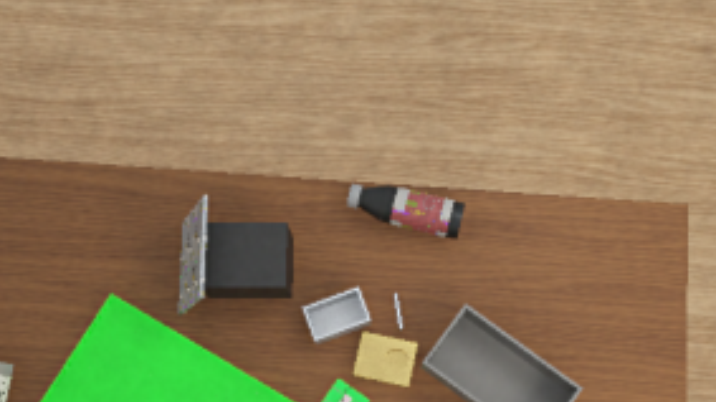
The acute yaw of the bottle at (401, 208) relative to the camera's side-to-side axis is 14 degrees.
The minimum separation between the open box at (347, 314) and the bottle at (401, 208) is 4 inches.
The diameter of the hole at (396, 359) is 1 inch.
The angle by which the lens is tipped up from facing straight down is 16 degrees.
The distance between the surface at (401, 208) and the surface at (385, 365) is 8 inches.
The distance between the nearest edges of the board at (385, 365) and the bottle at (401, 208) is 6 inches.
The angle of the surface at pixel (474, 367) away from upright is 90 degrees.
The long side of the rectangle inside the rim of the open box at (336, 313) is 3 inches.
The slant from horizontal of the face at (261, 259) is 0 degrees.
